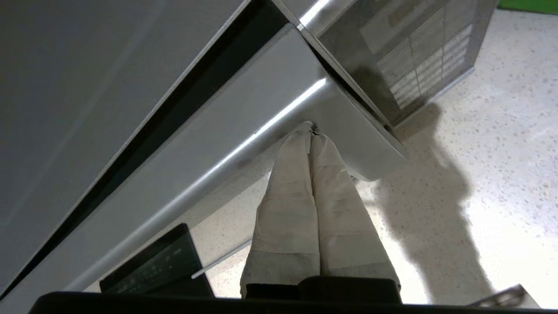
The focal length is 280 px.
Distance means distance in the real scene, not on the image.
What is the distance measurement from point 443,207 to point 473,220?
0.031m

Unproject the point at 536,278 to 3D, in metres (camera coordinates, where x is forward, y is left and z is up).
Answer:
(0.274, -0.253, -0.118)

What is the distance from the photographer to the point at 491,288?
29.1 cm

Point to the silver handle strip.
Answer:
(261, 113)

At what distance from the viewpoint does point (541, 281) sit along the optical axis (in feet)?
0.892

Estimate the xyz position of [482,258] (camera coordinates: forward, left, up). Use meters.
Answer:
(0.295, -0.216, -0.106)

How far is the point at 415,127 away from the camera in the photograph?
1.076 feet

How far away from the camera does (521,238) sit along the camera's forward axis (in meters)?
0.279

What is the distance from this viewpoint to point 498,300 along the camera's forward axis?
28.8 cm

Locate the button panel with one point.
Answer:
(418, 66)

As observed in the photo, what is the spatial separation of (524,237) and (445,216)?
70 millimetres

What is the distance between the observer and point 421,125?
1.067 feet

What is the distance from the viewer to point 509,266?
28.4cm

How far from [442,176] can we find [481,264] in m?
0.099

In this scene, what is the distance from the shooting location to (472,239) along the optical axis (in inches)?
11.80

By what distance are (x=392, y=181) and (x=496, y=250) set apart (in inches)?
4.88
